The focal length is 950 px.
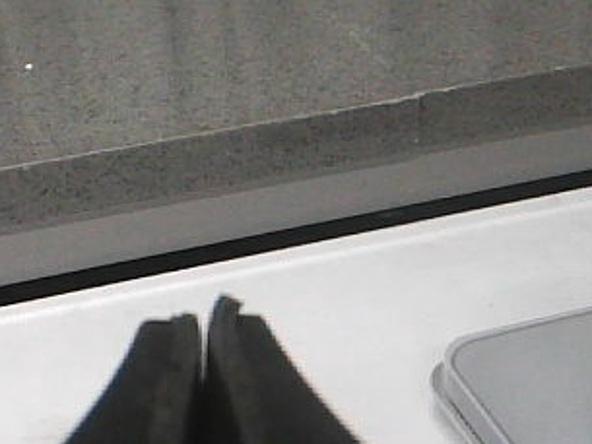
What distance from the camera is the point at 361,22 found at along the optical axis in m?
0.714

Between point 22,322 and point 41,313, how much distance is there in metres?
0.013

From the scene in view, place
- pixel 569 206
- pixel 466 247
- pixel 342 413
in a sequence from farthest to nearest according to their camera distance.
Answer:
pixel 569 206
pixel 466 247
pixel 342 413

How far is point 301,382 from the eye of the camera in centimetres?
10.2

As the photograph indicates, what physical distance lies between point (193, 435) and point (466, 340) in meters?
0.398

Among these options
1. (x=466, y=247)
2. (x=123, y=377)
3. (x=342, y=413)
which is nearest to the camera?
(x=123, y=377)

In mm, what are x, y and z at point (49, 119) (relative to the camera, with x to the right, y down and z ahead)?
(-155, -65, 587)

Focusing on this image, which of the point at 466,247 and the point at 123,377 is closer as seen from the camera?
the point at 123,377

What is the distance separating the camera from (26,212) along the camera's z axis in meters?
0.553

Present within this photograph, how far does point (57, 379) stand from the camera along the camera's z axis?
52.3 centimetres

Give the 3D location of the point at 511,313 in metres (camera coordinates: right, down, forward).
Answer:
(0.123, 0.052, 0.570)

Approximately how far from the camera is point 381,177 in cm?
63.8

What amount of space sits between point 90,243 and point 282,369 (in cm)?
49.9

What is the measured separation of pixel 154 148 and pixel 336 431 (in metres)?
0.480

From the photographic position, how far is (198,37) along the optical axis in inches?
27.78

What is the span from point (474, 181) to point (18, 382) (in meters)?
0.332

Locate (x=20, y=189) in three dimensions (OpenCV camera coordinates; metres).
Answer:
(-0.161, -0.019, 0.544)

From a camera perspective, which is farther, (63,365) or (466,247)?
(466,247)

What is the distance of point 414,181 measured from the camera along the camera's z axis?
649 mm

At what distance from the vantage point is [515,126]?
63.6 cm

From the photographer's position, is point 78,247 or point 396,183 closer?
point 78,247

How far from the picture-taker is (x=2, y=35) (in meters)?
0.727
